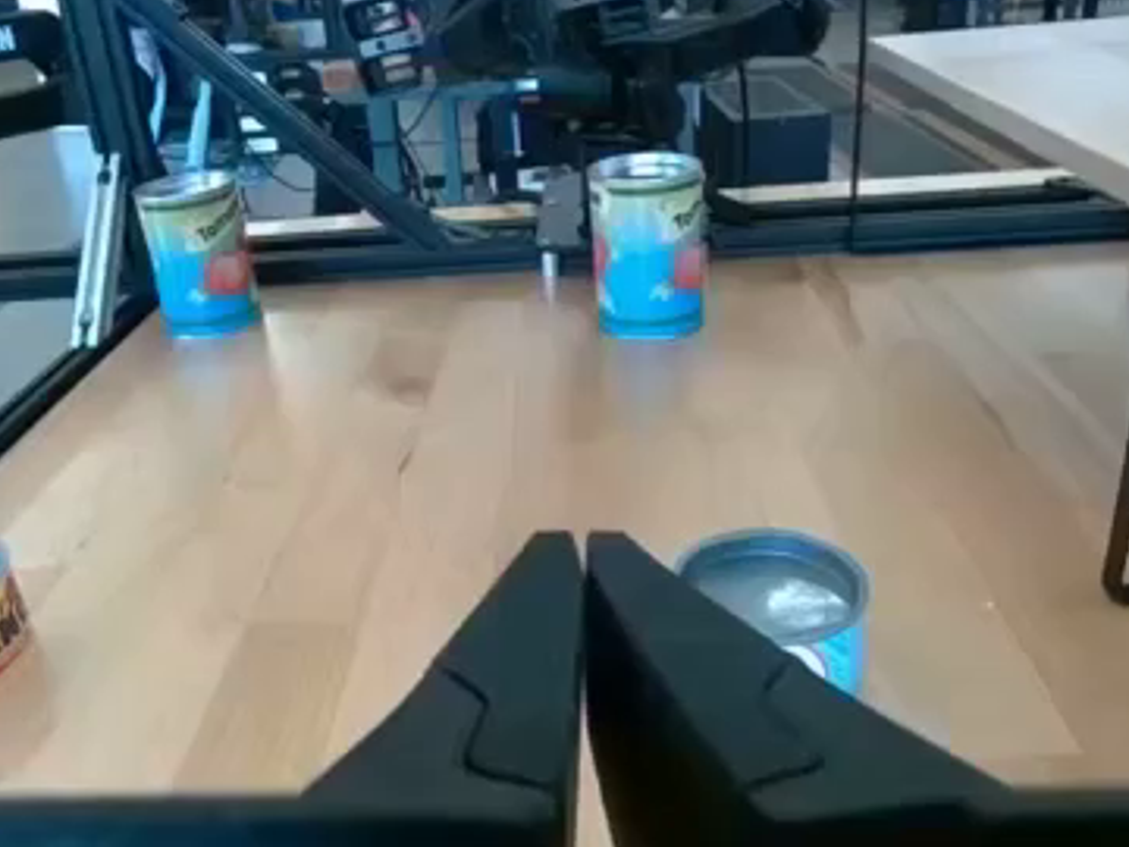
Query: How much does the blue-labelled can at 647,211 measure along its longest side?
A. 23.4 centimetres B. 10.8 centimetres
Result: B. 10.8 centimetres
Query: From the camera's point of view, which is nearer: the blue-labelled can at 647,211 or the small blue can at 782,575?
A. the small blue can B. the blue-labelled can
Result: A. the small blue can
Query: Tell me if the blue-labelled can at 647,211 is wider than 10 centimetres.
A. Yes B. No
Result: B. No
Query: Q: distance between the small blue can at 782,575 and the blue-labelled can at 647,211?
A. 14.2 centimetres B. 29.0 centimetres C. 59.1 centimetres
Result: B. 29.0 centimetres
